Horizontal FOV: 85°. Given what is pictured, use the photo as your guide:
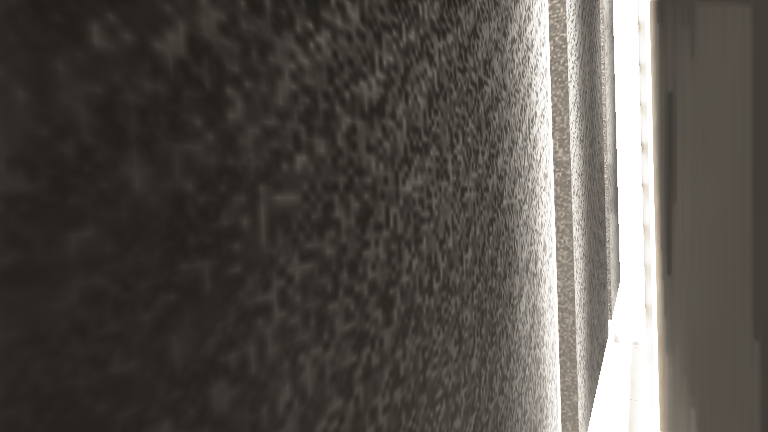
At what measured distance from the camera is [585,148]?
109.2 cm

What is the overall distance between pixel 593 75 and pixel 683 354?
4.496 ft

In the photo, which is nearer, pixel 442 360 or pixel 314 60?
pixel 314 60

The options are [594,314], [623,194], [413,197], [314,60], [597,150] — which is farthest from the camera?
[623,194]

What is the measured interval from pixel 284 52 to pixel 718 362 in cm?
16.7

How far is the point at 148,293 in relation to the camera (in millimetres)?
118

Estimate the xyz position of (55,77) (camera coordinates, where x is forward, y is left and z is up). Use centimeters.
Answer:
(10.0, 7.8, 3.3)

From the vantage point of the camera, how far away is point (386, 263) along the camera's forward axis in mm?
228

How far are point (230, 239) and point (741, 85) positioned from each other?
0.135 meters

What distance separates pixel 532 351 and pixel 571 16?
0.745m

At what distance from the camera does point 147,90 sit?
0.390ft

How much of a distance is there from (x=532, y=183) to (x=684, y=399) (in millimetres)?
384

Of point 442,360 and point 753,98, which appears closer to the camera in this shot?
point 753,98

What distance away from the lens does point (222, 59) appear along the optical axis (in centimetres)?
14.1

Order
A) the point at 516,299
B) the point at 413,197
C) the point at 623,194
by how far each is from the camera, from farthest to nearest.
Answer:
1. the point at 623,194
2. the point at 516,299
3. the point at 413,197

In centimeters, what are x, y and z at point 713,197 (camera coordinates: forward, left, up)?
(9.9, -7.7, 0.4)

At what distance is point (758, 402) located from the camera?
64mm

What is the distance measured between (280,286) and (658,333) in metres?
0.488

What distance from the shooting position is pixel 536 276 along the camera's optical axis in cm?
55.2

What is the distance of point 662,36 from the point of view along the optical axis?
274 millimetres

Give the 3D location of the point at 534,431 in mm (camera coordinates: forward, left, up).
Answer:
(523, -186, -267)

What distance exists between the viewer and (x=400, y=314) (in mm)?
240

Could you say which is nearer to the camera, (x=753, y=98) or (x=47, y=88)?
(x=753, y=98)
